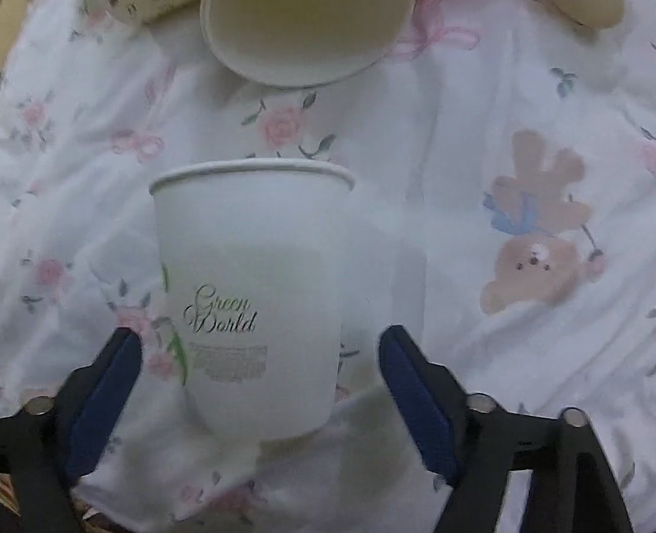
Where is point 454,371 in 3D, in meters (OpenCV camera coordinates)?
(0.049, 0.040, 0.128)

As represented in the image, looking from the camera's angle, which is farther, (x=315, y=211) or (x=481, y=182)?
(x=481, y=182)

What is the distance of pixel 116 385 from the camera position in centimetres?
8.3

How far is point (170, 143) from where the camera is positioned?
163 millimetres

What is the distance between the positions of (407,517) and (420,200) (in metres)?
0.128

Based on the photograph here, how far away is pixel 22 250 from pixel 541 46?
1.034ft

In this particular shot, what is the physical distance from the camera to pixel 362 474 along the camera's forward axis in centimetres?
12.5

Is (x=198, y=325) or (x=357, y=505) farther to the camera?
(x=357, y=505)

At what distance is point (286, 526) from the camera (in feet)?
0.421

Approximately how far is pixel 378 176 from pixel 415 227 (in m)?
0.026

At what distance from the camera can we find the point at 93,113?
0.568 feet

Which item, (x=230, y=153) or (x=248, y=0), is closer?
(x=248, y=0)

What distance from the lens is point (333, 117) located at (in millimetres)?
153

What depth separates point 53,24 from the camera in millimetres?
180

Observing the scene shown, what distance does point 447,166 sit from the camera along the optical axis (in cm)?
14.0

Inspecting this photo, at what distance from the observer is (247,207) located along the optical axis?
0.089m

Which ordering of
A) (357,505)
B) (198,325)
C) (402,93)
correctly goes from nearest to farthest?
(198,325)
(357,505)
(402,93)

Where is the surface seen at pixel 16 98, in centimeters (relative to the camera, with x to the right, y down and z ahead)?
(-23.3, -12.7, 17.6)

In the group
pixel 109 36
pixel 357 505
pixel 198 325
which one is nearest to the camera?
pixel 198 325

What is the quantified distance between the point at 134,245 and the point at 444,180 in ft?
0.479

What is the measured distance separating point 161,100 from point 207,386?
152mm

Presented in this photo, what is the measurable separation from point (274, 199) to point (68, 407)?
7.3 cm

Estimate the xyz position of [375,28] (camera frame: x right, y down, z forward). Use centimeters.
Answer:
(2.5, -10.0, 13.1)
